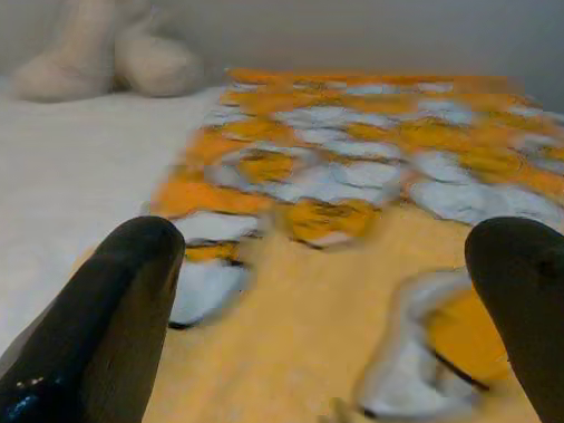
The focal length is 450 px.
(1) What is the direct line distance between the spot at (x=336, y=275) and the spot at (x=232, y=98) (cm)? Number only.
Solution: 75.1
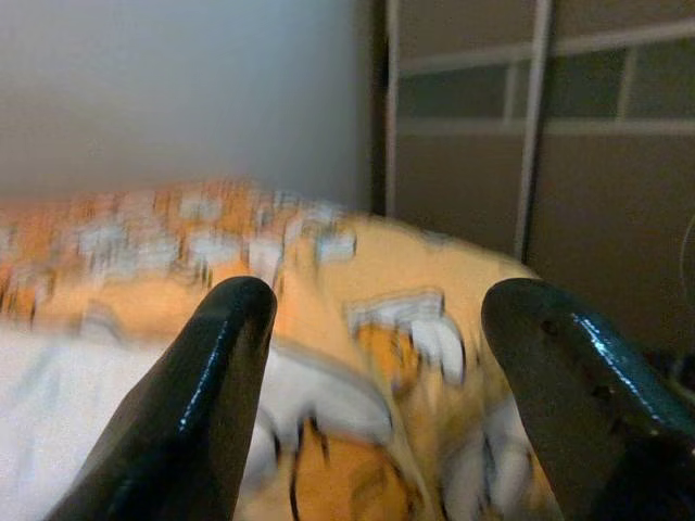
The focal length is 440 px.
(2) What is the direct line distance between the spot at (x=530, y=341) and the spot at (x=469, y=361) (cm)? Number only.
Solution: 54.3
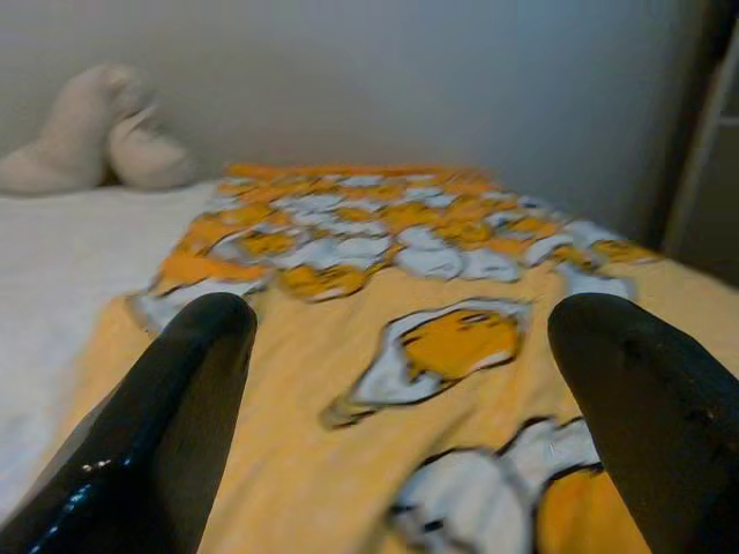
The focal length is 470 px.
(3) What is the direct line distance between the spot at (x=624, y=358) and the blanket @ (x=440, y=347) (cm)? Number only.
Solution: 41.1
